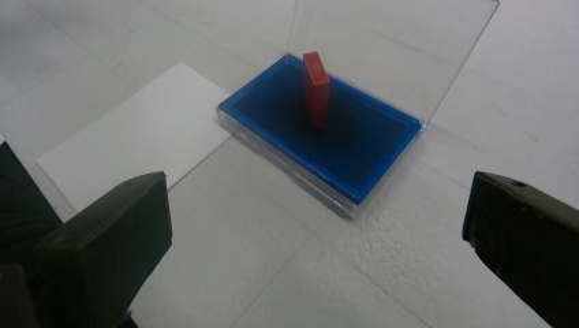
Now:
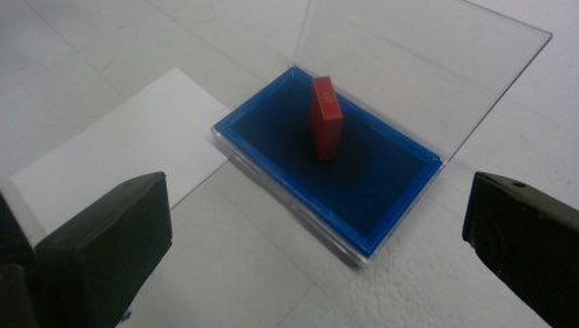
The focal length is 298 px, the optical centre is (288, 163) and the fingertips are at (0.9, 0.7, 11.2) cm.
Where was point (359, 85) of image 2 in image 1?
[346, 67]
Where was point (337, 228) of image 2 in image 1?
[332, 184]
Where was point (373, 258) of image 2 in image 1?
[364, 209]
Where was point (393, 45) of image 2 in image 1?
[374, 30]
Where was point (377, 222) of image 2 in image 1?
[366, 175]
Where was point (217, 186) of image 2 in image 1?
[222, 158]
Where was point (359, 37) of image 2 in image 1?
[344, 25]
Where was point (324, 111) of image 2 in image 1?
[313, 78]
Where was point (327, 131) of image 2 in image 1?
[317, 98]
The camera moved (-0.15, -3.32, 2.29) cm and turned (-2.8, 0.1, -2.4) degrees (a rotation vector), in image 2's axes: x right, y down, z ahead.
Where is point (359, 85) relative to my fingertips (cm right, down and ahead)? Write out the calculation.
Same point in image 1: (346, 67)
Lens distortion: small
With the camera's turn undone = (346, 67) rotated by (2.8, -0.1, 2.4) degrees = (351, 53)
Shift in y = 53 − 85 = -32 px
Pixels from centre = 53 − 163 = -110 px
Depth = (focal length × move down − pixels from centre × move ahead) ÷ shift = (298 × (-3.32) − (-110) × 2.29) ÷ (-32) = (-989.36 − (-251.9)) ÷ (-32) = -737.46 ÷ (-32) = 23.0 cm
Right of the camera = (x − centre x) × depth ÷ focal length = (359 − 288) × 23.0 ÷ 298 = 5.5 cm
Down from the camera = (y − centre y) × depth ÷ focal length = (85 − 163) × 23.0 ÷ 298 = -6.0 cm
Offset = (right, down, depth) − fingertips = (5.5, -6.0, 23.0) − (0.9, 0.7, 11.2) = (4.6, -6.7, 11.8) cm
Between the fingers? no
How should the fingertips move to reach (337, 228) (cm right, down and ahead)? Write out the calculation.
Same point in image 1: (332, 184)
Lens distortion: small
With the camera's turn undone = (332, 184) rotated by (2.8, -0.1, 2.4) degrees = (331, 171)
Shift in y = 171 − 228 = -57 px
Pixels from centre = 171 − 163 = 8 px
Depth = (focal length × move down − pixels from centre × move ahead) ÷ shift = (298 × (-3.32) − 8 × 2.29) ÷ (-57) = (-989.36 − 18.32) ÷ (-57) = -1007.68 ÷ (-57) = 17.7 cm
Right of the camera = (x − centre x) × depth ÷ focal length = (337 − 288) × 17.7 ÷ 298 = 2.9 cm
Down from the camera = (y − centre y) × depth ÷ focal length = (228 − 163) × 17.7 ÷ 298 = 3.9 cm
Offset = (right, down, depth) − fingertips = (2.9, 3.9, 17.7) − (0.9, 0.7, 11.2) = (2.0, 3.2, 6.5) cm
Between the fingers? no
